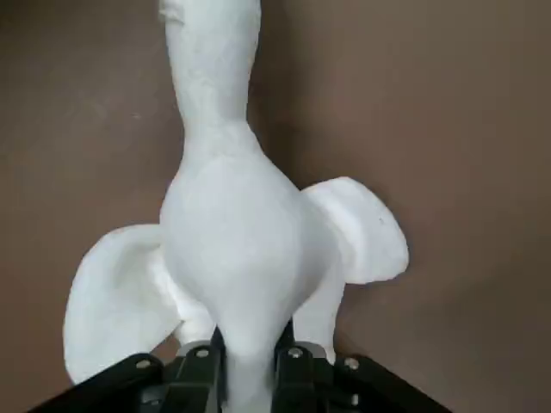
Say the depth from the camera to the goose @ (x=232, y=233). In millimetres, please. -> 126 millimetres or so.
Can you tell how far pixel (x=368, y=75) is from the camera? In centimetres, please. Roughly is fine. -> That's 21 centimetres.
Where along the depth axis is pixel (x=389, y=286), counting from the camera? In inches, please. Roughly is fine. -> 9 inches, roughly.
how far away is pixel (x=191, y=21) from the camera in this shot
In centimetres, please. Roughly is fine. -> It's roughly 13 centimetres from the lens.
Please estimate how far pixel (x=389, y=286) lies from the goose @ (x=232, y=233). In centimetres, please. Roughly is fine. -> ~15 centimetres
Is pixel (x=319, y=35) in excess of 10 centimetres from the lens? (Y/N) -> Y.
